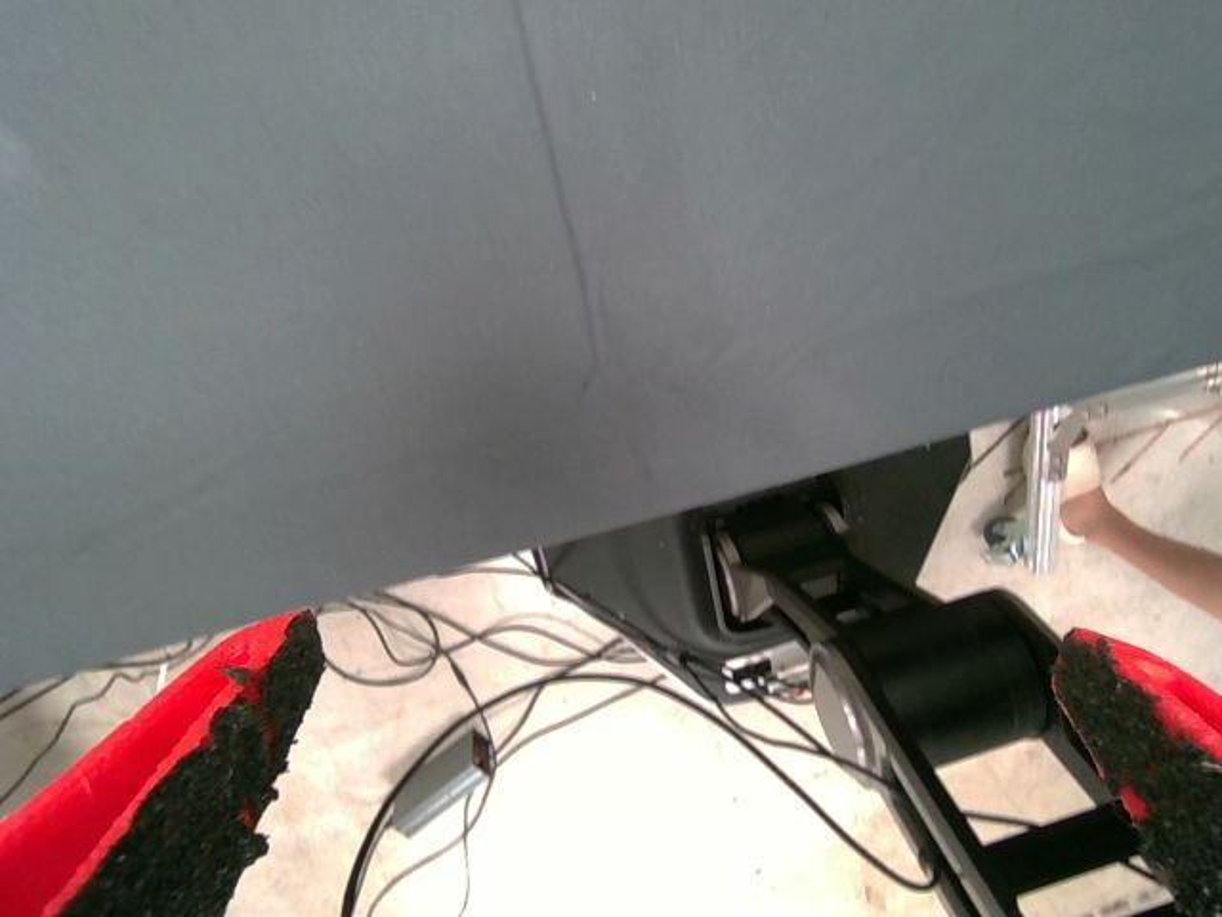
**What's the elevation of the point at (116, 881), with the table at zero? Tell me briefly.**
Its height is 0.242 metres.

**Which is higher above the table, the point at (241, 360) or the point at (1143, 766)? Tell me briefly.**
It's the point at (1143, 766).

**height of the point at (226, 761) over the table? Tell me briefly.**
It's 0.230 metres up.

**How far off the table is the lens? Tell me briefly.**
It's 0.289 metres up.

